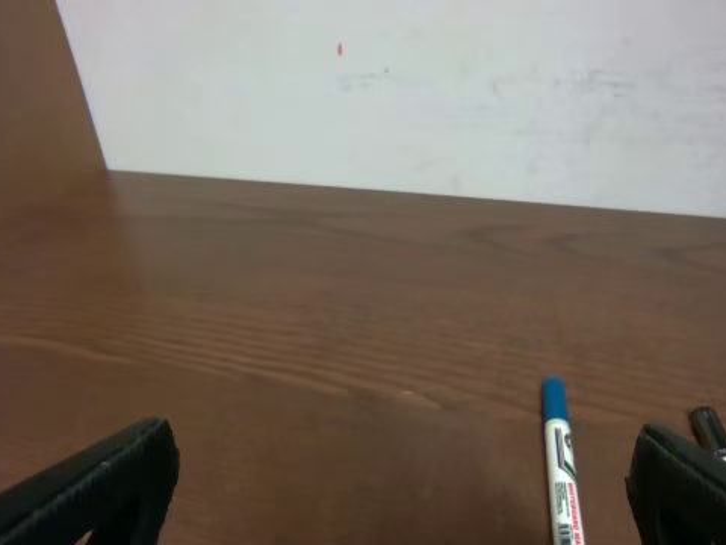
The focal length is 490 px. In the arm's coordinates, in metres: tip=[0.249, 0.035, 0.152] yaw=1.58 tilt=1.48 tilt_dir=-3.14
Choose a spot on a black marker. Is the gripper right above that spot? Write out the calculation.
Black marker: pixel (707, 426)
Where the gripper would land: below the picture
Offset right in the picture: about 0.190 m
Offset up in the picture: about 0.142 m
Picture right, in the arm's axes = (cos(yaw), sin(yaw)) = (cos(1.58), sin(1.58)) = (-0.009, 1.000)
Picture up, in the arm's axes = (-sin(yaw), cos(yaw)) = (-1.000, -0.009)
Move = offset right * picture right + offset up * picture up = 0.190 * (-0.009, 1.000) + 0.142 * (-1.000, -0.009) = (-0.144, 0.189) m
Target = tip + move = (0.249, 0.035) + (-0.144, 0.189) = (0.105, 0.224) m
Distance to move = sqrt((-0.144)^2 + 0.189^2) = 0.238 m
Lined up (within 0.02 m)? 0.238 >= 0.02, so no
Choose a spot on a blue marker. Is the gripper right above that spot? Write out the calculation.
Blue marker: pixel (563, 476)
Where the gripper would land: below the picture
Offset right in the picture: about 0.090 m
Offset up in the picture: about 0.103 m
Picture right, in the arm's axes = (cos(yaw), sin(yaw)) = (cos(1.58), sin(1.58)) = (-0.009, 1.000)
Picture up, in the arm's axes = (-sin(yaw), cos(yaw)) = (-1.000, -0.009)
Move = offset right * picture right + offset up * picture up = 0.090 * (-0.009, 1.000) + 0.103 * (-1.000, -0.009) = (-0.104, 0.089) m
Target = tip + move = (0.249, 0.035) + (-0.104, 0.089) = (0.145, 0.124) m
Distance to move = sqrt((-0.104)^2 + 0.089^2) = 0.137 m
Lined up (within 0.02 m)? 0.137 >= 0.02, so no
